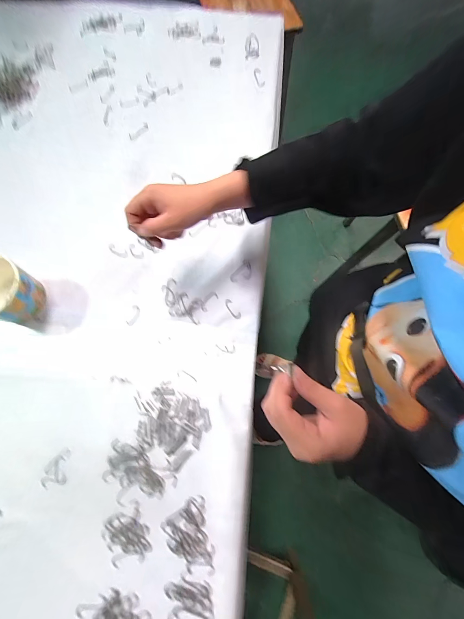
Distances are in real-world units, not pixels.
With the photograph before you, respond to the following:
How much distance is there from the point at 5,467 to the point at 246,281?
0.453 m

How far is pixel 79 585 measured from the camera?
1.135 ft

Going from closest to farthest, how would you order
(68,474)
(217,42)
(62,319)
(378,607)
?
(68,474) → (62,319) → (217,42) → (378,607)

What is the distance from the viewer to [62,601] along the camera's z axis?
34.1 cm

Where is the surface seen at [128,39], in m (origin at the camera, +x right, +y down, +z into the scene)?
(-0.229, -0.596, 0.589)

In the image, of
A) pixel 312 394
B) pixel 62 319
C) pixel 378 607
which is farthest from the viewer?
pixel 378 607

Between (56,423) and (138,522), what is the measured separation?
184 millimetres

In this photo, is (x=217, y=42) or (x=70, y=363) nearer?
(x=70, y=363)

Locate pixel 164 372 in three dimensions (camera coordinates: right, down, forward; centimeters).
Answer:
(-10.4, 9.8, 41.3)

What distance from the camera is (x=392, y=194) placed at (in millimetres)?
295

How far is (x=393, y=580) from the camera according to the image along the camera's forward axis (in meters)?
0.974

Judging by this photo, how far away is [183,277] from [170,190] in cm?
16.7

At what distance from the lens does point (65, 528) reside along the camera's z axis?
14.31 inches

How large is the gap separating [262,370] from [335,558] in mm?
740

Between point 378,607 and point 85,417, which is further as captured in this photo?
point 378,607

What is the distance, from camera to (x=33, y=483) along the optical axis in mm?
378

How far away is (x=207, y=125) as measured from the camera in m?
0.584

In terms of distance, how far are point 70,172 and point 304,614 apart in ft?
4.872

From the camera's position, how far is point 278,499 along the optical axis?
1.082 metres

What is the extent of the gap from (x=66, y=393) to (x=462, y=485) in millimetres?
468

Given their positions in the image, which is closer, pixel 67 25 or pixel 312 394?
pixel 312 394

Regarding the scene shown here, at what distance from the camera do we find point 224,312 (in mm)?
436

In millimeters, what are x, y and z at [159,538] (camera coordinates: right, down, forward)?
(-96, 306, 356)
